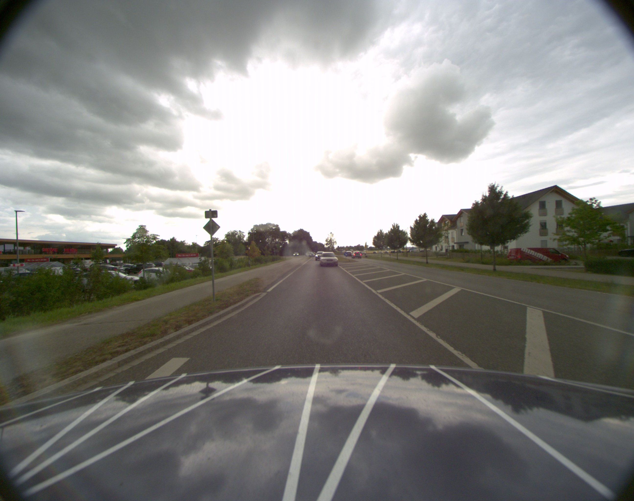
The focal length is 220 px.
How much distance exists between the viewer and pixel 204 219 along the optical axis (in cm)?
704

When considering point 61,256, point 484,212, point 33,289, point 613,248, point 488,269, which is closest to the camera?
point 33,289

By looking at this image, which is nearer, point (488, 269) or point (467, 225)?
point (467, 225)

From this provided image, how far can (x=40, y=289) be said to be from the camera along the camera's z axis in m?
8.19

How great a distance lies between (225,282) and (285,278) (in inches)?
155

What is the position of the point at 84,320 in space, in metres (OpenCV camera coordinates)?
(-7.01, 2.02, 6.66)

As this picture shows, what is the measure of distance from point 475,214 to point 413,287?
41.1ft

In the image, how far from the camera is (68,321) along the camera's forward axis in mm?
6435

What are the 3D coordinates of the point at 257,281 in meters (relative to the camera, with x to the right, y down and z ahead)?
(-3.48, 1.64, 12.84)

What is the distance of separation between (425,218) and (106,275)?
3130 centimetres

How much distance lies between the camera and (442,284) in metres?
10.5

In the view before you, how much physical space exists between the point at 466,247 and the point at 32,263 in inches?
2661

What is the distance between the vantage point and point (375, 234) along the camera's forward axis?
54.6 metres

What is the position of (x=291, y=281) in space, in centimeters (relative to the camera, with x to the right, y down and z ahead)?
(-146, 156, 1222)

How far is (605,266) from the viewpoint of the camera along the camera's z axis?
49.7 ft

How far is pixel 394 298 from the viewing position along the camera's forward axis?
7.58m

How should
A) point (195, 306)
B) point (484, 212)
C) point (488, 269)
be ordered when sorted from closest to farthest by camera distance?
point (195, 306), point (484, 212), point (488, 269)

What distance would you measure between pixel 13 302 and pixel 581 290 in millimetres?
20676

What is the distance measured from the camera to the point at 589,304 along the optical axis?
6.33 metres

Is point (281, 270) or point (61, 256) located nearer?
point (281, 270)

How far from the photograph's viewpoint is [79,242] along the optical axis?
66.8 m

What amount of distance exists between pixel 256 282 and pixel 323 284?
4.22 meters
